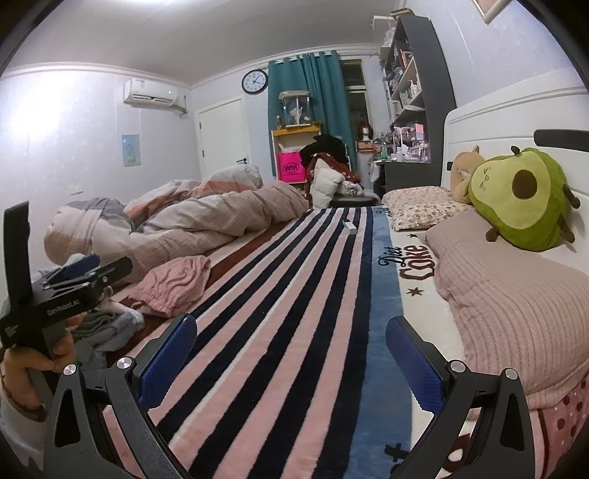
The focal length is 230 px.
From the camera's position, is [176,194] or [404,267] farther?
[176,194]

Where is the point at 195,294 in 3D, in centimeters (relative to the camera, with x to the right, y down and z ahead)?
(-22.5, 10.7, 50.3)

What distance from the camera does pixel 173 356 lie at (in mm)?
83

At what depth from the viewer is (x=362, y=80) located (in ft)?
7.781

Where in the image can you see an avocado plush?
(523, 199)

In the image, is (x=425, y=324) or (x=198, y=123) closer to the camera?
(x=425, y=324)

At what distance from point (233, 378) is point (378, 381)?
20.5 cm

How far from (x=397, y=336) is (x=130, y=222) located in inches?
32.21

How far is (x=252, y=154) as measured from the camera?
3.148 meters

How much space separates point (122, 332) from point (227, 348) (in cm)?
21.7

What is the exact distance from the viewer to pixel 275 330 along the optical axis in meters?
0.386

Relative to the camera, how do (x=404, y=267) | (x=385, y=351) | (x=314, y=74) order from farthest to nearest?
(x=314, y=74), (x=404, y=267), (x=385, y=351)

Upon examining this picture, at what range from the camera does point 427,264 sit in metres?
0.529

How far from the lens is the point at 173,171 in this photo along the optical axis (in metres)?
2.864

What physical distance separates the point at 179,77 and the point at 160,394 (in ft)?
13.135

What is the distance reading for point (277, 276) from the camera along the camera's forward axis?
0.603m

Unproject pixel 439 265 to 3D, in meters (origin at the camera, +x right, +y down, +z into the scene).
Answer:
(0.378, 0.038, 0.478)

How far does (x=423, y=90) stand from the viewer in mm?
1018
